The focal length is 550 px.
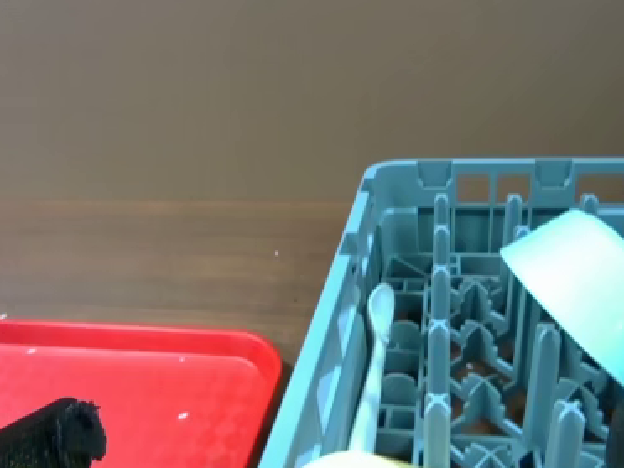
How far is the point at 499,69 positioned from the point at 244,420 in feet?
1.359

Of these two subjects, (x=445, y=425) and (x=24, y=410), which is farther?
(x=24, y=410)

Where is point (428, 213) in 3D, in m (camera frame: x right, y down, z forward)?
(0.100, -0.017, 0.458)

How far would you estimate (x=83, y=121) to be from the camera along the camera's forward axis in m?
0.676

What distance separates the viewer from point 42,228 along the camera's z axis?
2.168 feet

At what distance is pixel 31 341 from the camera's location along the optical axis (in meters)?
0.446

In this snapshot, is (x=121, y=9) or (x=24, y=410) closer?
(x=24, y=410)

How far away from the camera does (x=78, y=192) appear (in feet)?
2.379

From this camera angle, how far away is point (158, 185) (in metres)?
0.692

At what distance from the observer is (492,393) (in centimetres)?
30.4

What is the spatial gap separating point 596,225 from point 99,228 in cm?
54.1

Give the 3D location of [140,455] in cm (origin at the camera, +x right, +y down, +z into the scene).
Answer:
(-10.2, 13.2, 33.3)

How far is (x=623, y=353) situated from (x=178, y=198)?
0.560 m

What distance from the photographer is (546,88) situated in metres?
0.536

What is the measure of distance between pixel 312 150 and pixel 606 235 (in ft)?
1.321

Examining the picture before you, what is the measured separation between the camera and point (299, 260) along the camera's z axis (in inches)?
20.97

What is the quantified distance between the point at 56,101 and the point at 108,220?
15.7 centimetres

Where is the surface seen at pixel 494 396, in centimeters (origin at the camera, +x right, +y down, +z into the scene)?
(10.4, 9.3, 30.4)

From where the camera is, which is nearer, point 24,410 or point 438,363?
point 438,363

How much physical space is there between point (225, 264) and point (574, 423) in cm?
38.3

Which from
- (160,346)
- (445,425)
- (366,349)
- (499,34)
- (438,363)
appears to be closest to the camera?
(445,425)

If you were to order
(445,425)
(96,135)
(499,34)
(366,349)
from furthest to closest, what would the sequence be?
1. (96,135)
2. (499,34)
3. (366,349)
4. (445,425)

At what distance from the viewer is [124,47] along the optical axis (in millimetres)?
620
